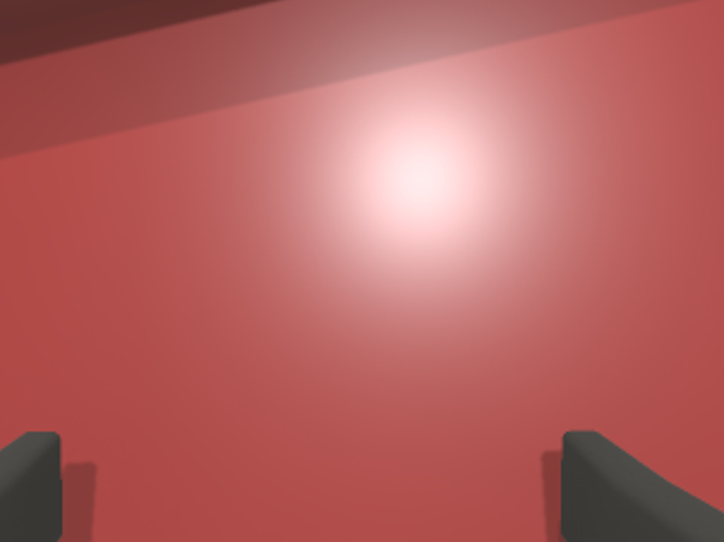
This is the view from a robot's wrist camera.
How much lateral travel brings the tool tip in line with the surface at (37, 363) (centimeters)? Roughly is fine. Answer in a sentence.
The off-center distance of the surface at (37, 363) from the gripper centerline is 7 cm left.
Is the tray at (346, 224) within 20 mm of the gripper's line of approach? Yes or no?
No.
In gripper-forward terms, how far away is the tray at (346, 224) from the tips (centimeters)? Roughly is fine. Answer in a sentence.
Along where the gripper points, the separation between its tips and the tray at (346, 224) is 3 cm.
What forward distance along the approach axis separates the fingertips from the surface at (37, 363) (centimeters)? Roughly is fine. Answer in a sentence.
The approach-axis offset between the TCP and the surface at (37, 363) is 3 cm.
